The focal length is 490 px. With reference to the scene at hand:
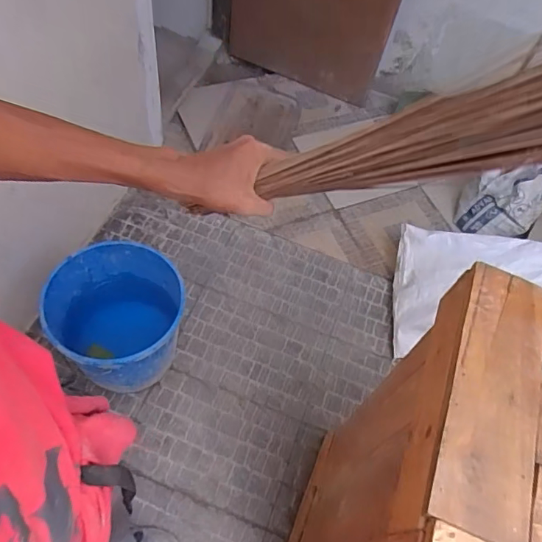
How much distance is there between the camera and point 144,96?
1.66m

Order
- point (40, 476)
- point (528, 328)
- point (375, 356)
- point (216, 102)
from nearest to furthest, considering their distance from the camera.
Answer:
point (40, 476) < point (528, 328) < point (375, 356) < point (216, 102)

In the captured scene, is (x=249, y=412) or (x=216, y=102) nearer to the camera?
(x=249, y=412)

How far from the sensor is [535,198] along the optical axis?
5.753 ft

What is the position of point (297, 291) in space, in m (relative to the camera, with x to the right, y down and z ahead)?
(0.089, 0.069, 1.659)

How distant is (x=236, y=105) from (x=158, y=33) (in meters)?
0.55

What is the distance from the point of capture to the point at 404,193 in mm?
1903

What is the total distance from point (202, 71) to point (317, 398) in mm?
1437

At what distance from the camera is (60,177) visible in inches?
17.88

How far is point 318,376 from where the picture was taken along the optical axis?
151.0 centimetres

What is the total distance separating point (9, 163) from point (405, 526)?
52.9cm

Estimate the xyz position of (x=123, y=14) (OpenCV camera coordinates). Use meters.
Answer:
(-0.442, -0.768, 1.465)

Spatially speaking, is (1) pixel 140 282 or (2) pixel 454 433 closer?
(2) pixel 454 433

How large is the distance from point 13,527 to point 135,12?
1456mm

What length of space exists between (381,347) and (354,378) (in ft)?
0.49

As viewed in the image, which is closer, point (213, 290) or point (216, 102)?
point (213, 290)

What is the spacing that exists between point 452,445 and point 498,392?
8.8 centimetres

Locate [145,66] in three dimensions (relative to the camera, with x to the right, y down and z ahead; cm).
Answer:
(-40.8, -66.4, 159.0)

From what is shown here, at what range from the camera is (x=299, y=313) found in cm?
161.7

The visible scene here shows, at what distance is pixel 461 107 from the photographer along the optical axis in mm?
354

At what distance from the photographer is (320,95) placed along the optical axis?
2.05m

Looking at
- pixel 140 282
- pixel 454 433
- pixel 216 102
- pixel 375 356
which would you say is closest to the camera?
pixel 454 433

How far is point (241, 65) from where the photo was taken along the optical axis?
2143mm
